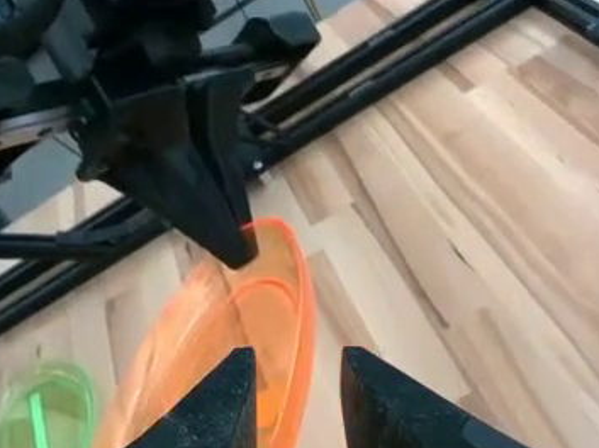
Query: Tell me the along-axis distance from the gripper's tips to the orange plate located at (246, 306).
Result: Roughly 4.2 inches.
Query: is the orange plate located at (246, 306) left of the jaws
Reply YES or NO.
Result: YES
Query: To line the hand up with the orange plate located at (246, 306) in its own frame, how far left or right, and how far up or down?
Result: 0.5 inches left, then 1.3 inches down.
